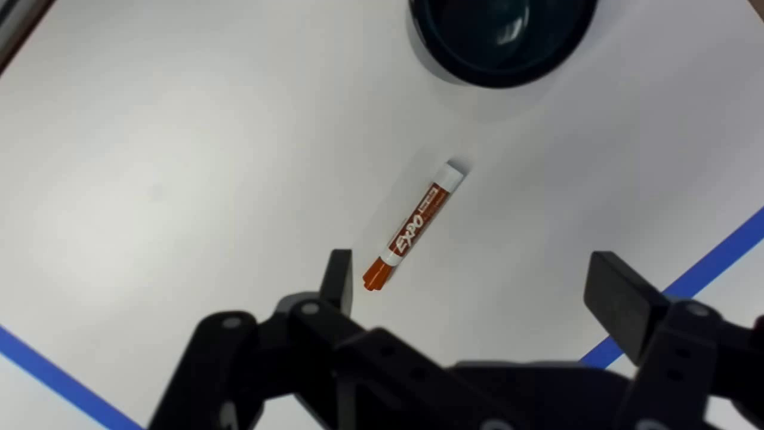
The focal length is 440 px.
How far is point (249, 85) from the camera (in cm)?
33.4
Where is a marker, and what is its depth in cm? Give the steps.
Position in the image: (449, 177)
Opposite edges: (368, 290), (455, 168)
Size in the image = √((455 − 368)² + (290 − 168)²) = 150 px
True size ≈ 12.4 cm
Depth = focal length × true size / size in the image = 440 × 12.4 / 150 = 36.4 cm
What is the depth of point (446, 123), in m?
0.342
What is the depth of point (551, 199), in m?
0.359
